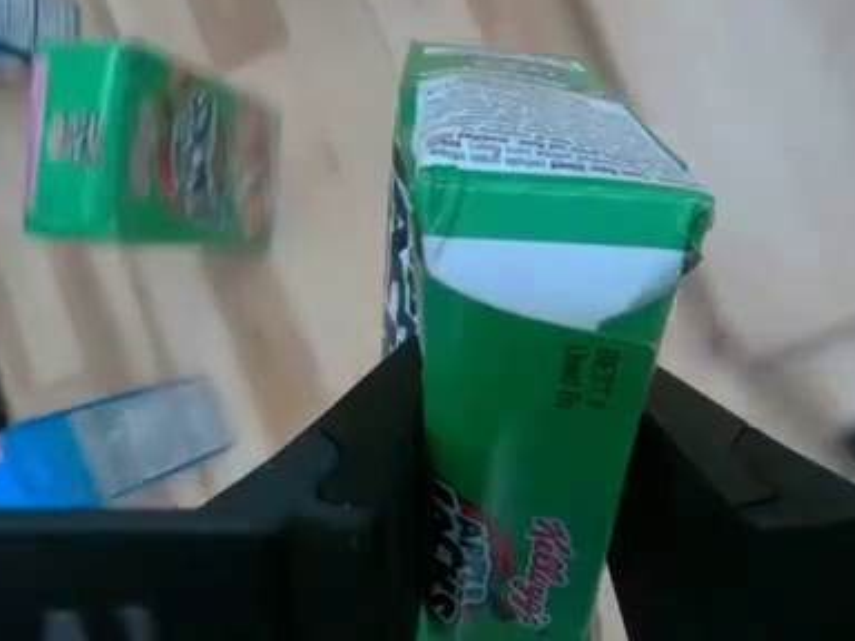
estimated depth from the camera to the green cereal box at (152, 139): 27 cm
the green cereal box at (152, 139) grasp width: 7 cm
